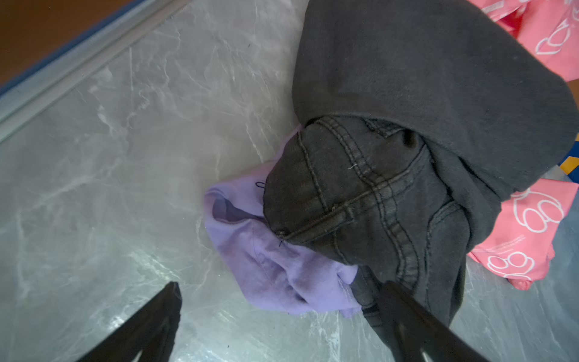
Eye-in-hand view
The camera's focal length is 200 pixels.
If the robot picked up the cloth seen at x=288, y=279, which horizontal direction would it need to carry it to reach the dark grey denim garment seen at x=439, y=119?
right

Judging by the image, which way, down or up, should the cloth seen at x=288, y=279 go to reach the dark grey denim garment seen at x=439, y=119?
up

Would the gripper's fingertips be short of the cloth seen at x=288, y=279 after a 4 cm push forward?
yes

